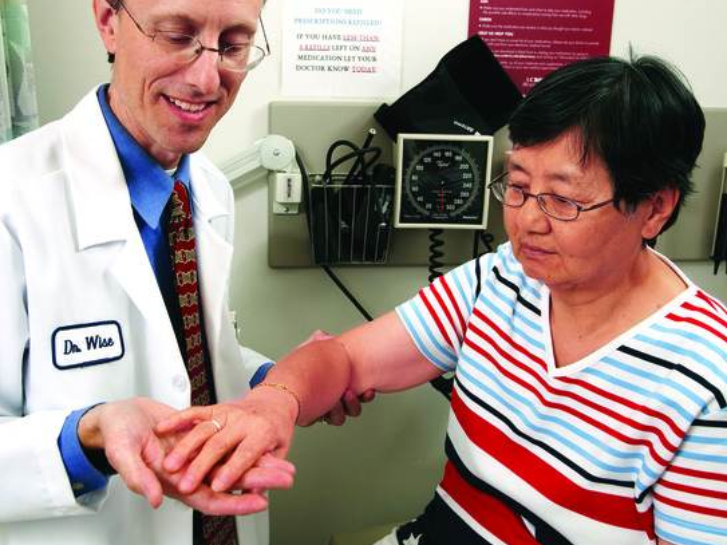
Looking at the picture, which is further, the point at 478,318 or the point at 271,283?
the point at 271,283

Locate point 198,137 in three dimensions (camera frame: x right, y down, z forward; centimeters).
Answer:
(-24, -20, 93)

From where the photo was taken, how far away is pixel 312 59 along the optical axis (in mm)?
1419

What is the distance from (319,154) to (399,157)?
19cm

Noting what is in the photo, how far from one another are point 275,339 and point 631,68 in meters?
0.99

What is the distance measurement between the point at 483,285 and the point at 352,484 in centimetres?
80

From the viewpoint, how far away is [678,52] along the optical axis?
1.61 meters

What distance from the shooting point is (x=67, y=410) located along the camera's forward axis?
32.6 inches

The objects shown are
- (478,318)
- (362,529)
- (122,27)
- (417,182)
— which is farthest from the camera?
(362,529)

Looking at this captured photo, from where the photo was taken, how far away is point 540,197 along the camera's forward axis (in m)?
0.92

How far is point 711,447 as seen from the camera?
0.87 metres

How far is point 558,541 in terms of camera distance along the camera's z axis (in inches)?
37.2

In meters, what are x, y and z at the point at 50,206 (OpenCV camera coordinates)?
(-0.42, -0.09, 0.84)

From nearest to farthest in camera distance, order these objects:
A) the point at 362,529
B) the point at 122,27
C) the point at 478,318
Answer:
the point at 122,27, the point at 478,318, the point at 362,529

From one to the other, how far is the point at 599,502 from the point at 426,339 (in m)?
0.37

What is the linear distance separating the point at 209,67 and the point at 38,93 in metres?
0.70

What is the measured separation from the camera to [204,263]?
1043mm

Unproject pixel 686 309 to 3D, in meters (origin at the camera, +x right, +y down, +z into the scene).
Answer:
(0.44, 0.05, 0.94)

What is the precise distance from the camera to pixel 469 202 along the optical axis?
144cm

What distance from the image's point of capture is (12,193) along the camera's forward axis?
800 millimetres

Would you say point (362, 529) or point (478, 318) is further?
point (362, 529)

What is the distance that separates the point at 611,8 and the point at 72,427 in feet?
4.73
